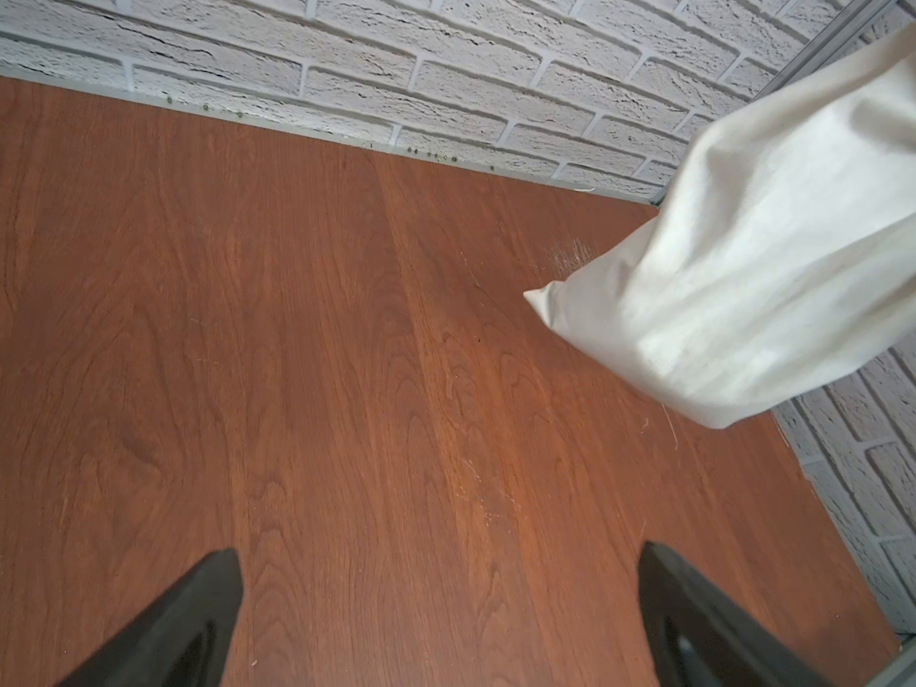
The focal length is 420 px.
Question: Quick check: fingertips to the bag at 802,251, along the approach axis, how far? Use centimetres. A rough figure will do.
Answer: It's 15 centimetres.

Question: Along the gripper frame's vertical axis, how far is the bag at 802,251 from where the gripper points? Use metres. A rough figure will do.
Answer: Shift 0.02 metres up.

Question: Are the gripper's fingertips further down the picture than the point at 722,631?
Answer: No.

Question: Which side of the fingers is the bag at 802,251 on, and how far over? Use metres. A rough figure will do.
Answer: Estimate: 0.19 metres to the right.

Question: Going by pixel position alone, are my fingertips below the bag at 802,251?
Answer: Yes.

